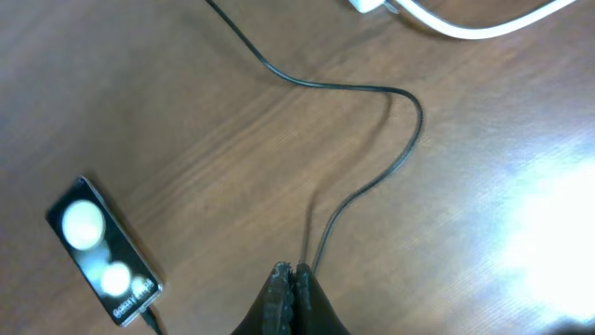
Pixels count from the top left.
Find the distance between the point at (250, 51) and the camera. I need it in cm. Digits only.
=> 33.1
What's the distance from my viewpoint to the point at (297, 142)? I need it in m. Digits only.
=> 0.310
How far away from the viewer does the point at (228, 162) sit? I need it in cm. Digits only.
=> 32.4
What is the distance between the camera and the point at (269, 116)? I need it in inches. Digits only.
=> 12.6
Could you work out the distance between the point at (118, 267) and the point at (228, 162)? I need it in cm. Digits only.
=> 16.9
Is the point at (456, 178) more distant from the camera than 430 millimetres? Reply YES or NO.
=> NO.
